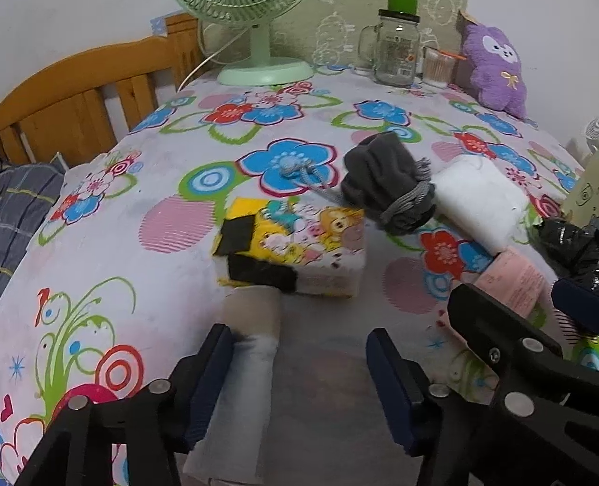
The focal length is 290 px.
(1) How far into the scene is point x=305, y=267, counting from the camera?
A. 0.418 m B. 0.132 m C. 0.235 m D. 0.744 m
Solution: B. 0.132 m
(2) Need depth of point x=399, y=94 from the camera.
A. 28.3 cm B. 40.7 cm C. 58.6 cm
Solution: B. 40.7 cm
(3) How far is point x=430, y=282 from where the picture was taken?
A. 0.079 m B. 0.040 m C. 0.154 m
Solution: C. 0.154 m
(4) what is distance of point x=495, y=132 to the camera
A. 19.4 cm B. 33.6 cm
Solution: B. 33.6 cm
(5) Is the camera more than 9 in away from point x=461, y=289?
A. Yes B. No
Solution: B. No
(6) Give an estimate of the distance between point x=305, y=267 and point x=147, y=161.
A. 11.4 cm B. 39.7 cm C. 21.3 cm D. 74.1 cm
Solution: C. 21.3 cm
